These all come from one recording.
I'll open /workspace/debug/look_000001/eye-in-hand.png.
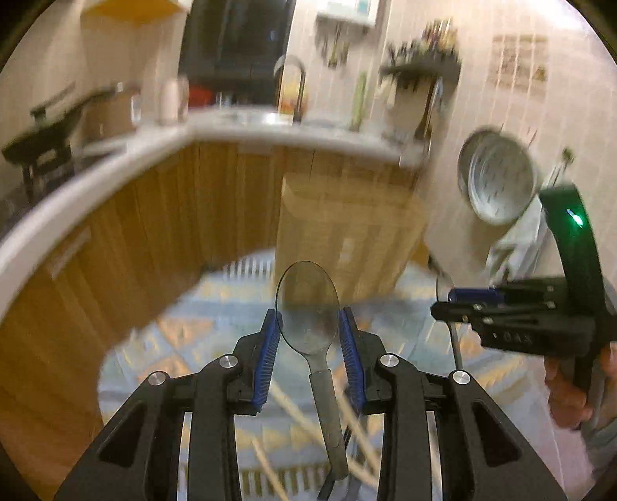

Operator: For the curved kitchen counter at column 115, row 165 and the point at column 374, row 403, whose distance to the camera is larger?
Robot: The curved kitchen counter at column 115, row 165.
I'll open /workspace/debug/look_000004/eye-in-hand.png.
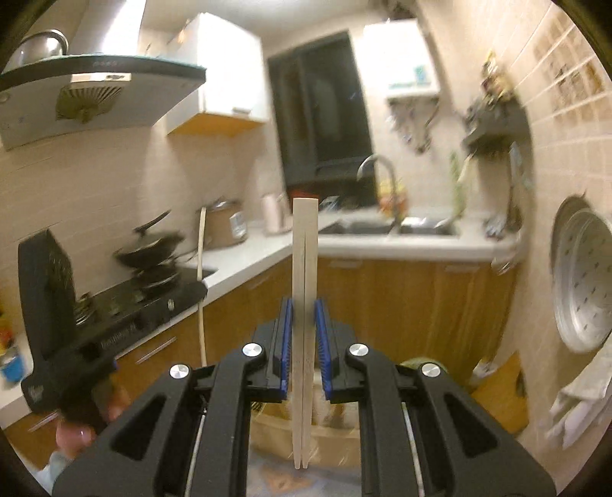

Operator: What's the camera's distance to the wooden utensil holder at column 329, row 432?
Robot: ~7.6 inches.
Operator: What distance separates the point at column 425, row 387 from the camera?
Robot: ~2.3 inches.
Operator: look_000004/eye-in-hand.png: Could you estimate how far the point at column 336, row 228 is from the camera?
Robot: ~50.7 inches.
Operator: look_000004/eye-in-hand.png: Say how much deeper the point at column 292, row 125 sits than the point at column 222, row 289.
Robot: ~33.0 inches.
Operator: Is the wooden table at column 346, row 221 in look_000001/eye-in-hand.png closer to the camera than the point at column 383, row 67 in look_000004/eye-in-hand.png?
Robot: Yes.
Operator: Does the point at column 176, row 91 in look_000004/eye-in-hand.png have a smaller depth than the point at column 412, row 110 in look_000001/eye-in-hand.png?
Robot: Yes.
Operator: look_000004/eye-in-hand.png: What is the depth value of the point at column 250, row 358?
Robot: ~3.0 inches.
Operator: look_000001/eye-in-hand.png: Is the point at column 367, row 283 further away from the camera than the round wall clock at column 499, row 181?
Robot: No.
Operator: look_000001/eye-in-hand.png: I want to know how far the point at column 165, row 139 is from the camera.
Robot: ~24.4 inches.
